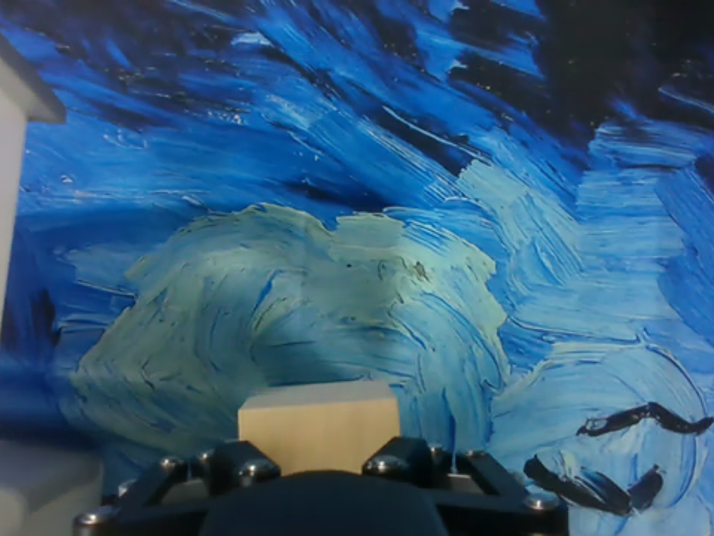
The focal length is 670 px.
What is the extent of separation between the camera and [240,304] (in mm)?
349

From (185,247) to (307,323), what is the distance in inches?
2.98

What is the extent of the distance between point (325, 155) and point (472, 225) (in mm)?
88

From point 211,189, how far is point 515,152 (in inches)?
6.50

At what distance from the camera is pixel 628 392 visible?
0.358m

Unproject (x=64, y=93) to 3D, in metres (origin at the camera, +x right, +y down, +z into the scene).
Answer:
(-0.157, -0.094, 0.357)

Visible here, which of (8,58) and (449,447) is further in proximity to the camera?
(449,447)

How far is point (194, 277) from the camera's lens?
1.147 ft

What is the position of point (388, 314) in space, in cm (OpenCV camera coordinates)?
(1.7, 2.5, 35.3)

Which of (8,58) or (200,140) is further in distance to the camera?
(200,140)

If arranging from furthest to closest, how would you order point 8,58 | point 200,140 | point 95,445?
point 200,140, point 95,445, point 8,58

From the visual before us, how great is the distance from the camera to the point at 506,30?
376 millimetres

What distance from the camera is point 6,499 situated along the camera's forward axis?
0.248 meters

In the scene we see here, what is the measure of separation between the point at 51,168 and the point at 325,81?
153mm

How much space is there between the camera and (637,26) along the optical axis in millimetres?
382

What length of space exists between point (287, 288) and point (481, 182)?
0.389ft

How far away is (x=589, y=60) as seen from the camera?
0.378m

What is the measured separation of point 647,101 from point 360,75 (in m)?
0.159

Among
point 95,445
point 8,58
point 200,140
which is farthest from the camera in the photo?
point 200,140

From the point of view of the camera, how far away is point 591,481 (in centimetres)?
35.2

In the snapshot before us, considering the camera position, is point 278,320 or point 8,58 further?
point 278,320

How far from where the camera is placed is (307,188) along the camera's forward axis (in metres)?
0.359

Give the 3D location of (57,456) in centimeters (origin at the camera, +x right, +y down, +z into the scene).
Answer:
(-14.4, 9.0, 32.0)
